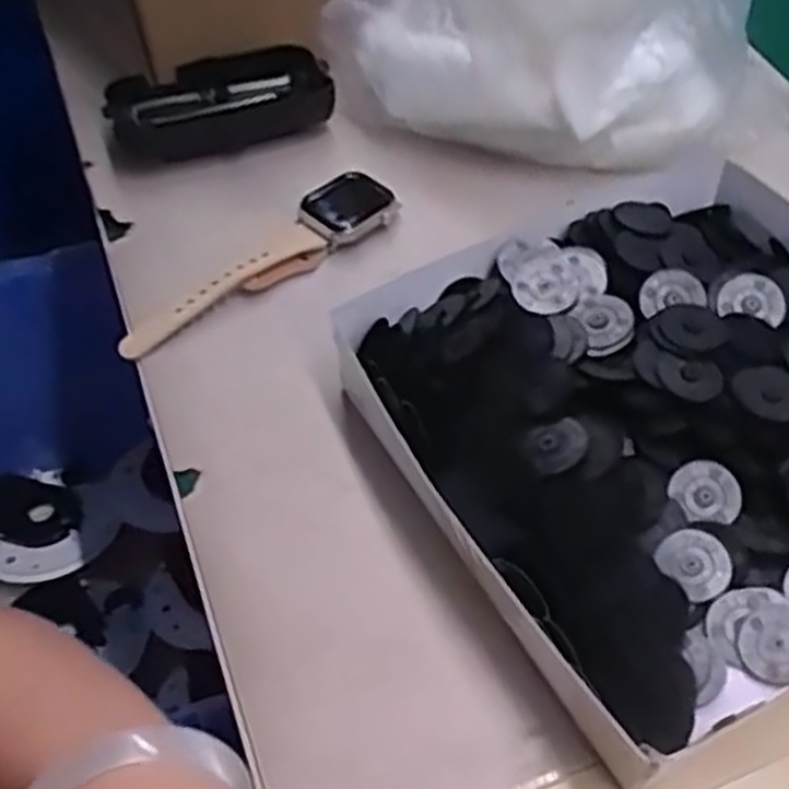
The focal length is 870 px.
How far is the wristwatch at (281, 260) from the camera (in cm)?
39.5
